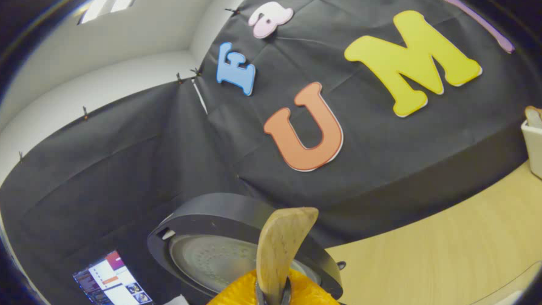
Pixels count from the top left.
**How far would I have to move to get from pixel x=351, y=251 to pixel x=137, y=116 in a straight line?
[1] 1289 mm
[2] 793 mm**
1

**Please identify which of pixel x=346, y=107 and pixel x=172, y=96 is nearest the camera.
[1] pixel x=172, y=96
[2] pixel x=346, y=107**
2

**camera to pixel x=149, y=127 distance pls
[1] 433 mm
[2] 983 mm
[3] 1481 mm
[4] 653 mm**
2

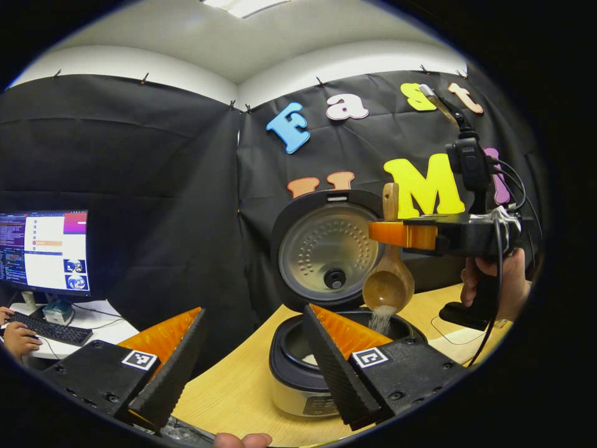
**How far would I have to move to get from pixel x=224, y=137 to pixel x=381, y=183 in a straight line?
[1] 224 mm
[2] 351 mm
[3] 550 mm
[4] 861 mm**
4

**Please identify which of pixel x=351, y=292 and pixel x=252, y=108 is nearest the camera.
[1] pixel x=351, y=292
[2] pixel x=252, y=108**
1

**camera to pixel x=370, y=351 distance pls
[1] 42 mm
[2] 72 mm
[3] 24 mm
[4] 124 mm**
2

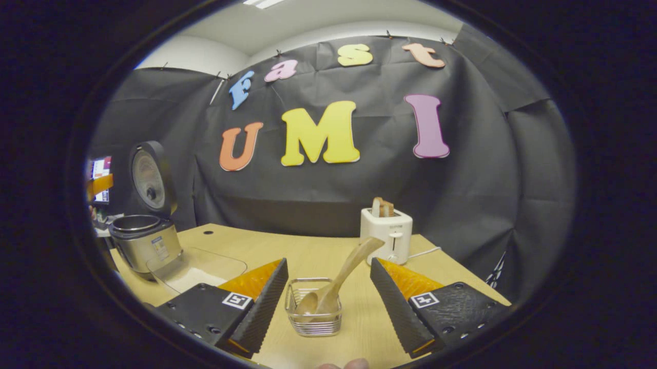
**How far would I have to move to get from pixel x=230, y=205 to pixel x=411, y=169 in a straight line?
[1] 925 mm
[2] 1342 mm**
1

**Please identify which of pixel x=230, y=205 and pixel x=439, y=167 is nearest the camera.
[1] pixel x=230, y=205
[2] pixel x=439, y=167**
2

**camera to pixel x=411, y=169 distance pls
[1] 1816 mm
[2] 316 mm
[3] 1013 mm
[4] 566 mm**
4

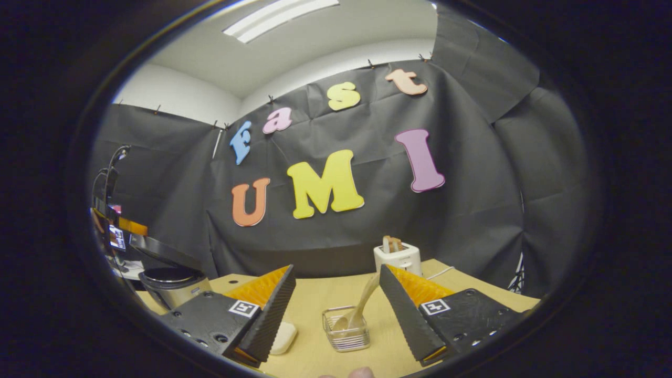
**How far would I have to move to get from pixel x=355, y=264 to pixel x=463, y=156 in a straight line?
[1] 181 mm
[2] 461 mm
[3] 289 mm
[4] 736 mm**
4

**Please identify which of pixel x=355, y=264 and pixel x=304, y=123 is nearest the camera.
[1] pixel x=355, y=264
[2] pixel x=304, y=123**
1

**camera to pixel x=343, y=297 distance pls
[1] 1638 mm
[2] 293 mm
[3] 519 mm
[4] 922 mm**
3

